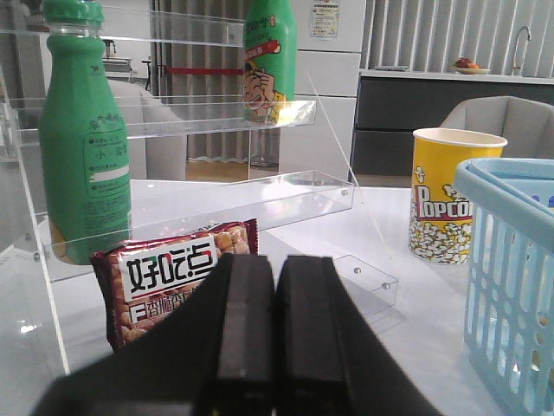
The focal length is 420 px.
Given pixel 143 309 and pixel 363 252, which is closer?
pixel 143 309

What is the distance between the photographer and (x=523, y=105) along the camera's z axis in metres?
1.633

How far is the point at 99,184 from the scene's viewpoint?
339mm

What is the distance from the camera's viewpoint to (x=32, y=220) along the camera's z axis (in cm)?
31.9

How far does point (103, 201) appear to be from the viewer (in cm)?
34.5

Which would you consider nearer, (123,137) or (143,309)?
(143,309)

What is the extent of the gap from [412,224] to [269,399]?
59.6 centimetres

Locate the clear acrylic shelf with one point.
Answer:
(216, 195)

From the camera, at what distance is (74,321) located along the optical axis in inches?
17.65

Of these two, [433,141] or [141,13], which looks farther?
[433,141]

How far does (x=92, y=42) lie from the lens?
0.321 meters

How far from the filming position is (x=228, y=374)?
2.74 inches

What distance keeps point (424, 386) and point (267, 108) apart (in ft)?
1.089

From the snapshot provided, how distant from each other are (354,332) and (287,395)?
0.063 feet

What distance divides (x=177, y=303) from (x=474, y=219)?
270mm

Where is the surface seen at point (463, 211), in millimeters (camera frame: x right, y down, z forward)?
(250, 31, 575)

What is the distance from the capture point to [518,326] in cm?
32.3

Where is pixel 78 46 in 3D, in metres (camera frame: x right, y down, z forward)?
(-0.147, -0.105, 0.316)
